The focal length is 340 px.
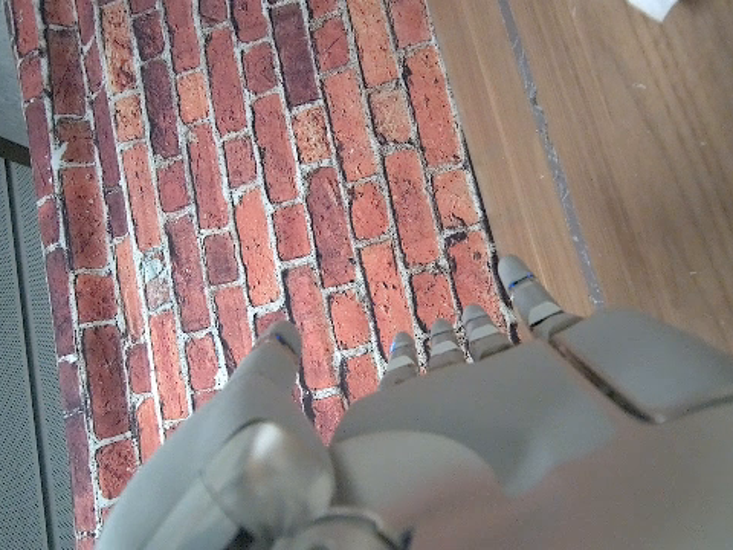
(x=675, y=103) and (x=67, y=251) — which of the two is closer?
(x=675, y=103)

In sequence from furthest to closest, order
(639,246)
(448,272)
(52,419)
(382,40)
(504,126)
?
1. (52,419)
2. (382,40)
3. (448,272)
4. (504,126)
5. (639,246)

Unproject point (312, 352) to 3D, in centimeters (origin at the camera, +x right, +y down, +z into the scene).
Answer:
(-8.7, 11.7, 56.0)

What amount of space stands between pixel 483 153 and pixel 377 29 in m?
0.31

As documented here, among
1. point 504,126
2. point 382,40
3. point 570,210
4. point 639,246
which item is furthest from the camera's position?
point 382,40

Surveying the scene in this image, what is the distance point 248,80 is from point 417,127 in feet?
1.05

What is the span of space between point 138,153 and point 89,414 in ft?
1.46

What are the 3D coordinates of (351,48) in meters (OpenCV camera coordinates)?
(-0.022, -0.358, 0.598)

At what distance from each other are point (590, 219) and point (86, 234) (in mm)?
828

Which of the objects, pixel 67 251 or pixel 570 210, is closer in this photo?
pixel 570 210

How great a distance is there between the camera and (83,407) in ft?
2.08

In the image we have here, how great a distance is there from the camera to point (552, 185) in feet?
0.87

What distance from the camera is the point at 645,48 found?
14.2 cm

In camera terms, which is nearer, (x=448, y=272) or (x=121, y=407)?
(x=448, y=272)

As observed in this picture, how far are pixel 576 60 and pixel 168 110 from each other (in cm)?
70.0

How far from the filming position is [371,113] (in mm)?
578

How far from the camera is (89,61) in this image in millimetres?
726

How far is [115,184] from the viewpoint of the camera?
2.284ft

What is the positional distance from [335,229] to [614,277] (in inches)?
16.76

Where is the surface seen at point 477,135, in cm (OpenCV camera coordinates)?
(15.1, -17.3, 45.5)

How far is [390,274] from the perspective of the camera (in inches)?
21.46

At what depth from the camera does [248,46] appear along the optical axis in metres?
0.64

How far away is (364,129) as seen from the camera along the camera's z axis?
578 millimetres
